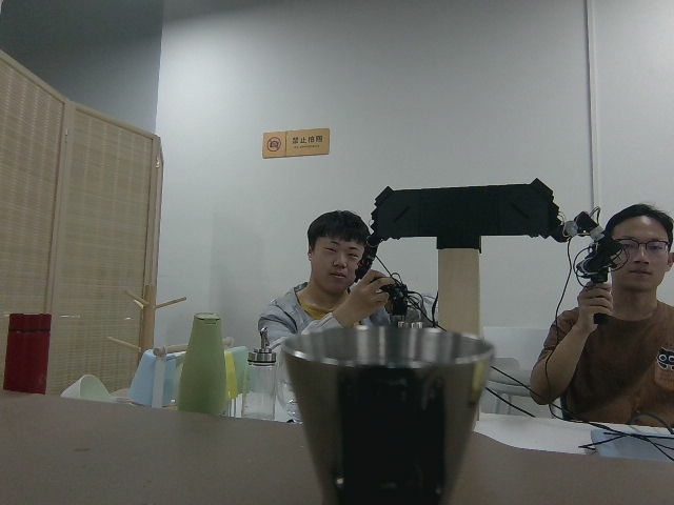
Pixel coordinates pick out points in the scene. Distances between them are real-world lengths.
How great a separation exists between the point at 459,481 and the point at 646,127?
95.47 inches

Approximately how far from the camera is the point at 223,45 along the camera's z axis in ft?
9.812

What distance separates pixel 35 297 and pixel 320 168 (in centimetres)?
157.2

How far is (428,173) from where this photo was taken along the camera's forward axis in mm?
2560

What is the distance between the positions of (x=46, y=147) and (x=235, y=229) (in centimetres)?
129.1

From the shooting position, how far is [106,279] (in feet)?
6.038

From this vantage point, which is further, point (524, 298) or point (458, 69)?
point (458, 69)

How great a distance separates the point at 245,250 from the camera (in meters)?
2.787

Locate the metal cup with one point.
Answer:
(389, 416)

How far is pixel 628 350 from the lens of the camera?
1.406 m

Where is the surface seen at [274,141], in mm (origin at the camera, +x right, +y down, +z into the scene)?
(-364, -656, 2819)

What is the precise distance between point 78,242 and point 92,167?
281mm

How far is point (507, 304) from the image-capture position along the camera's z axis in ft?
7.835

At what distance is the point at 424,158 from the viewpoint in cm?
257.1

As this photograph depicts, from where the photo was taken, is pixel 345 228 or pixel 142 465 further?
pixel 345 228

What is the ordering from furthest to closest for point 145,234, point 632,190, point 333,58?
point 333,58, point 632,190, point 145,234

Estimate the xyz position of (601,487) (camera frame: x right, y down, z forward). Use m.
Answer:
(0.230, 0.203, 0.424)

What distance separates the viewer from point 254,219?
279.6 cm
